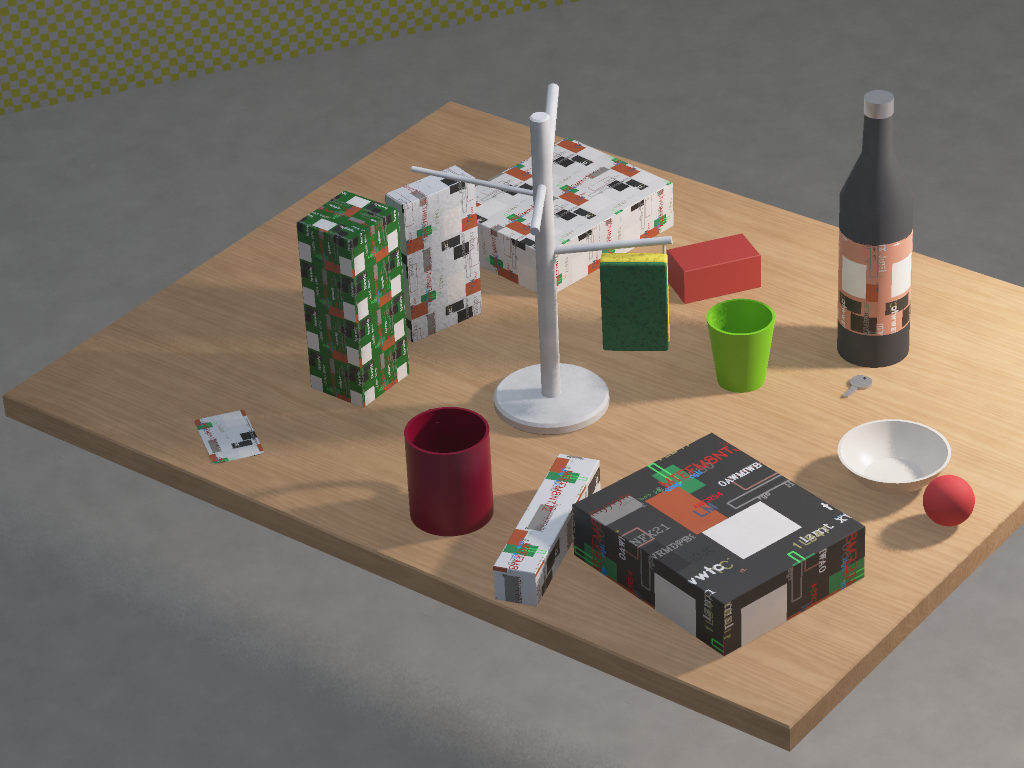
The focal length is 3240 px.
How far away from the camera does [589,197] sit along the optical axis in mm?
3612

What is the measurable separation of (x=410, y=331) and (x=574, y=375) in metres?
0.200

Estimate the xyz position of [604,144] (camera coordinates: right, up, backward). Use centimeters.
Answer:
(15.7, 40.8, -551.9)

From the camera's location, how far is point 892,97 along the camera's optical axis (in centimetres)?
326.8

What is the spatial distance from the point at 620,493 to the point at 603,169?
64.1 cm

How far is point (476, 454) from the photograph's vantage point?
10.313ft

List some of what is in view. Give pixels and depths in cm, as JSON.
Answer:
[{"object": "bowl", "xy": [894, 455], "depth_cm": 325.7}, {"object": "box", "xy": [544, 531], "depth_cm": 311.5}]

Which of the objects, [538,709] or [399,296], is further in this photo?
[538,709]

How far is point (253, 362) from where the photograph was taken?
3462mm

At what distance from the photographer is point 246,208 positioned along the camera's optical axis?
212.11 inches

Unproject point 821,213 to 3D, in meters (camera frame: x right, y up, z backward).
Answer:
(0.505, 0.278, -5.296)

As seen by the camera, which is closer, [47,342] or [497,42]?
[47,342]

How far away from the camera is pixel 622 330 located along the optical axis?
10.785 feet

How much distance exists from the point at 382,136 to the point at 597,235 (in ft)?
6.720

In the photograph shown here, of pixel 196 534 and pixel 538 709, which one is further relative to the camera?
pixel 196 534

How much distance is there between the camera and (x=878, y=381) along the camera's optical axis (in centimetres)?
338.1

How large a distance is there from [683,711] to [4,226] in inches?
66.88

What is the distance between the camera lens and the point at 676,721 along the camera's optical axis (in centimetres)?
422.4
